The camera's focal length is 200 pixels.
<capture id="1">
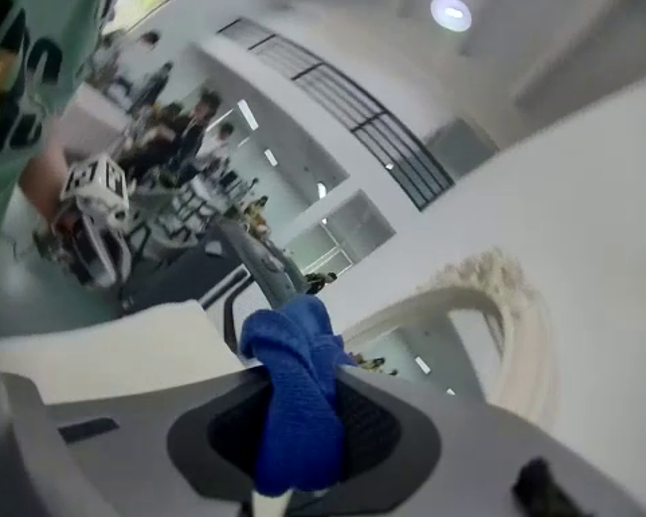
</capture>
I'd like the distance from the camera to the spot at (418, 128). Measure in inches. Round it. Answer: ~116 inches
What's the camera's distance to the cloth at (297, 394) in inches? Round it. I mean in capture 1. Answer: ~3 inches
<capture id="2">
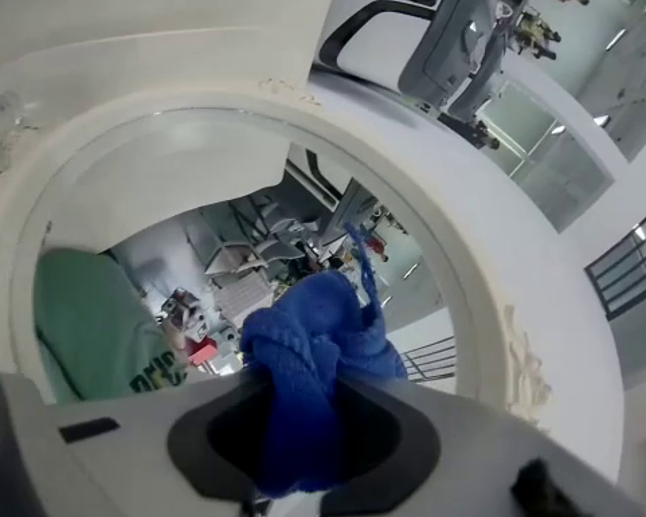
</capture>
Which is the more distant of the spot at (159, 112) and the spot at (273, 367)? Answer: The spot at (159, 112)
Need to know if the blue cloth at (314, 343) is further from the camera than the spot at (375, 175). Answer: No
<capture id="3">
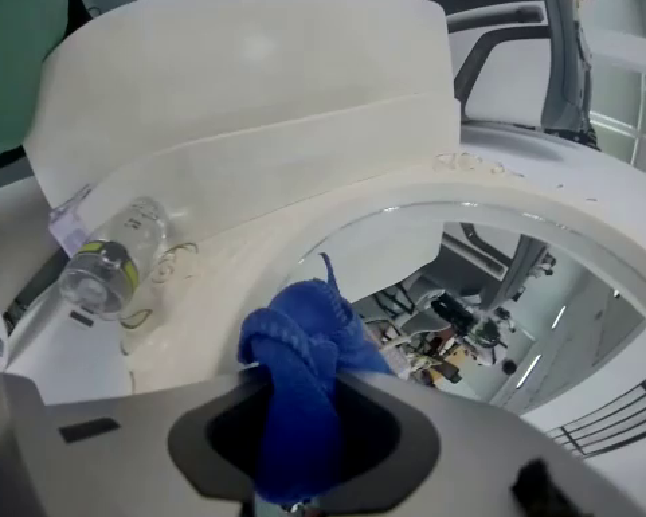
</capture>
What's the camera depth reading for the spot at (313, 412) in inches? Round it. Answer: ~3 inches
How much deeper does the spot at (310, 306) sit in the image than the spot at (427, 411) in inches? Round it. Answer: ~2 inches
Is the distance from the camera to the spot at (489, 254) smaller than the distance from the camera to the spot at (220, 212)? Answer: No
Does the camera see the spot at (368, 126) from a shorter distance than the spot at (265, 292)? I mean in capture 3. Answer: No
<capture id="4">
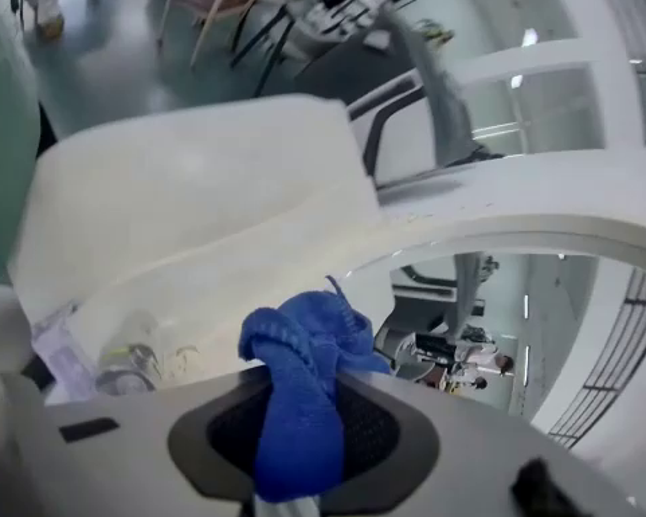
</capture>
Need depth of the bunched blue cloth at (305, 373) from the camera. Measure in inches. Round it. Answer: ~3 inches
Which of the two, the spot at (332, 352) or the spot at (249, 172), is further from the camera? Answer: The spot at (249, 172)
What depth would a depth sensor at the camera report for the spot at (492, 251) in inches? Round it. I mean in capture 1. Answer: ~12 inches
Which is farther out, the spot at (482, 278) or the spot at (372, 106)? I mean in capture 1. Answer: The spot at (372, 106)
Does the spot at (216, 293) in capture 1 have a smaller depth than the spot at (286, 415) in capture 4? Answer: No
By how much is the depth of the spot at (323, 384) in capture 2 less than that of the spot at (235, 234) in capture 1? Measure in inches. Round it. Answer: 41 inches
